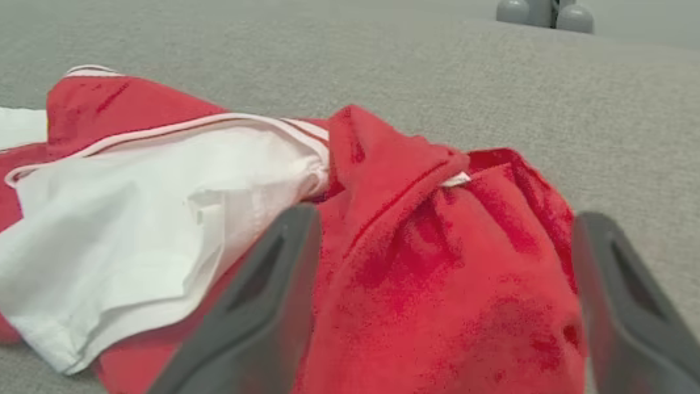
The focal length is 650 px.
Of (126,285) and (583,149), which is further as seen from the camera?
(583,149)

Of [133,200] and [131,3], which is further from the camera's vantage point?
[131,3]

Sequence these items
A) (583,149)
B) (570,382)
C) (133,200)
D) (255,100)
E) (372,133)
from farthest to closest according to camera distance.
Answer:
1. (255,100)
2. (583,149)
3. (133,200)
4. (372,133)
5. (570,382)

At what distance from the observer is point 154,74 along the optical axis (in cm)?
39.1

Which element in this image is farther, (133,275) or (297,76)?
(297,76)

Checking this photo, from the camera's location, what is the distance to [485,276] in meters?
0.143

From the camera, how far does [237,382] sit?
0.252ft

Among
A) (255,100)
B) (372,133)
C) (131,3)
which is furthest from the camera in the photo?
(131,3)

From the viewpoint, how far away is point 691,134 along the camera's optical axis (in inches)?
11.36

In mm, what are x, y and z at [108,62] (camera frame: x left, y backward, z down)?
(144, -410, -82)

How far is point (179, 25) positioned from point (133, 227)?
26.7 cm

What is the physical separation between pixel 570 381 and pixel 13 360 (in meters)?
0.202

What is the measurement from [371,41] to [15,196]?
217 millimetres

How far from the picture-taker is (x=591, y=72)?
0.348m

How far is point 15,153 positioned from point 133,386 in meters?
0.150

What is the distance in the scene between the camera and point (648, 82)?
1.103 feet

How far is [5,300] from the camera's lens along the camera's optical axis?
0.230 meters

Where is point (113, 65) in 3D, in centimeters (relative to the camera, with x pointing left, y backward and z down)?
(14.0, -40.6, -8.0)

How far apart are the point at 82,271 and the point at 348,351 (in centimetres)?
12.1

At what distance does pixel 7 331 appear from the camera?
9.90 inches

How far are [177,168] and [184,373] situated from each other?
0.158m

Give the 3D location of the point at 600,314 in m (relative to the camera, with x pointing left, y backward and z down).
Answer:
(-0.034, -0.084, 0.016)

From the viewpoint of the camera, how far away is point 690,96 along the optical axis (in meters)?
0.318
